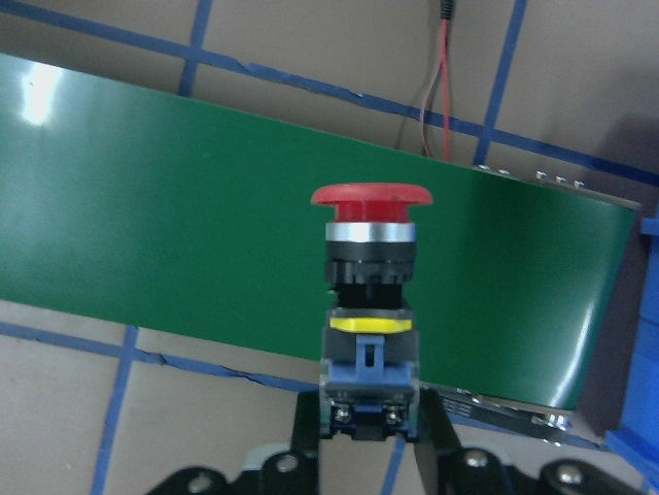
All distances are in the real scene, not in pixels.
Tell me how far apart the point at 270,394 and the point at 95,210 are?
0.200 metres

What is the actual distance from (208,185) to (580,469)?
0.833ft

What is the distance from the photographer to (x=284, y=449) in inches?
4.84

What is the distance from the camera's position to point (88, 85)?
28.9cm

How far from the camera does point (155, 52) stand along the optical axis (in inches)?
14.08

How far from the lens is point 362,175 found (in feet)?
1.016

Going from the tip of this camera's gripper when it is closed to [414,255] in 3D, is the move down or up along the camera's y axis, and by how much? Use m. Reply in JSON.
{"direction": "up", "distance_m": 0.055}

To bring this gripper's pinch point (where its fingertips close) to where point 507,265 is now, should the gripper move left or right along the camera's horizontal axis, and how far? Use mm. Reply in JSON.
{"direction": "right", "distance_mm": 108}

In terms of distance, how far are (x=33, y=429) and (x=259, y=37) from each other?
358mm

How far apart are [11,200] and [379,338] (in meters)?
0.266

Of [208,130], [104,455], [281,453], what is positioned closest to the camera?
[281,453]

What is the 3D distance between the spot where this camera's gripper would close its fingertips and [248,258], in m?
0.171

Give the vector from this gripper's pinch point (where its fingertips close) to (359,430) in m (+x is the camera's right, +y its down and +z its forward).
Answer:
(-0.003, -0.003, -0.017)

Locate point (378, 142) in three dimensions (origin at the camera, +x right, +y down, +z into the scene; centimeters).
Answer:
(3.7, -8.3, 38.0)

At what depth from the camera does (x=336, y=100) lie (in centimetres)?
37.3

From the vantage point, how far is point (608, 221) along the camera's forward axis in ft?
1.077

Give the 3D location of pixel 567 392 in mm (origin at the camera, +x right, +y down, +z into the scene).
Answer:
(169, 103, 342)

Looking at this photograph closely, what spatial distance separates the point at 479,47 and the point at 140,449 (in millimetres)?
424

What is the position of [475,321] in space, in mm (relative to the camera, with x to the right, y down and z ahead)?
(98, 50, 328)

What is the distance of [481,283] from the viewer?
326mm

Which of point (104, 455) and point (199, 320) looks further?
point (104, 455)

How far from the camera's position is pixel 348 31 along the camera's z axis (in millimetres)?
368

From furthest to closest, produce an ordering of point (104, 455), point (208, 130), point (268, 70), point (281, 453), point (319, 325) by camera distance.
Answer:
1. point (104, 455)
2. point (268, 70)
3. point (319, 325)
4. point (208, 130)
5. point (281, 453)

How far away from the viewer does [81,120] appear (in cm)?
29.1

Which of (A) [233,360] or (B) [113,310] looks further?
(A) [233,360]

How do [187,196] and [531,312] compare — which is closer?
[187,196]

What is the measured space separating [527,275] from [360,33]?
0.219 metres
